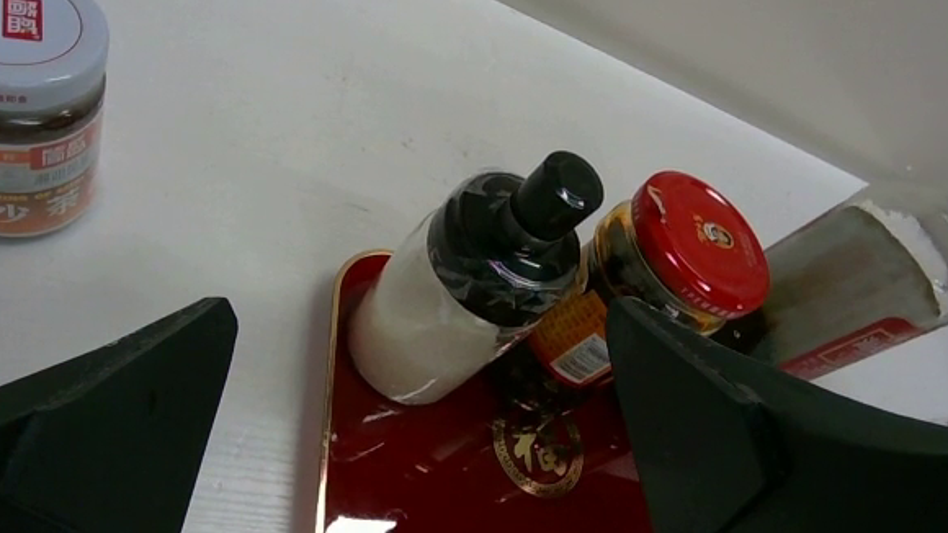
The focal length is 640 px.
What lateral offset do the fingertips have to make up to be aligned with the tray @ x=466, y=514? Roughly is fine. right 2 cm
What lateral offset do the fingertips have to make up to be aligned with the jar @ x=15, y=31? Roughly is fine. left 13 cm
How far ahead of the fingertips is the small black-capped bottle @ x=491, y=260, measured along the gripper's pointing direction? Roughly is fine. 5 cm
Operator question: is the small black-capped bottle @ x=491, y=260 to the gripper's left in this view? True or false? false
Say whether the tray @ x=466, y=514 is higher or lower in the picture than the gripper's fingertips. lower
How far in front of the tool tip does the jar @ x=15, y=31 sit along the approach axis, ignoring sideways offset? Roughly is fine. 10 cm
